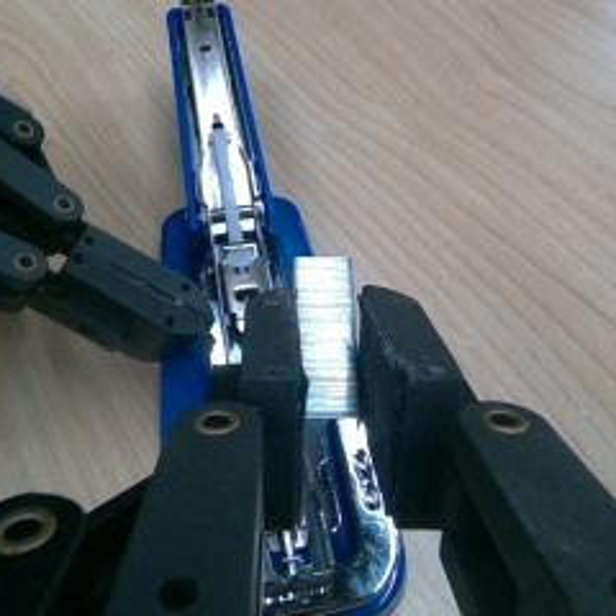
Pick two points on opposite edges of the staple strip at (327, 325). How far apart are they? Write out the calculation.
Physical size ~ 2.8 cm
Edge pixels: (321, 258), (337, 416)
Size in pixels = sqrt((337 - 321)**2 + (416 - 258)**2) = 159 px
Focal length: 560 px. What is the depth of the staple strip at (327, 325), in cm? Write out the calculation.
Distance = focal length * physical size / size in pixels = 560 * 2.8 / 159 = 9.9 cm
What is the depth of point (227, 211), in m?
0.17
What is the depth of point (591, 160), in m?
0.23
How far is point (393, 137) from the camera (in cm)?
23.2
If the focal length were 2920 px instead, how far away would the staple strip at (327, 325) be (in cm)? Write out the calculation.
Distance = focal length * physical size / size in pixels = 2920 * 2.8 / 159 = 51.4 cm
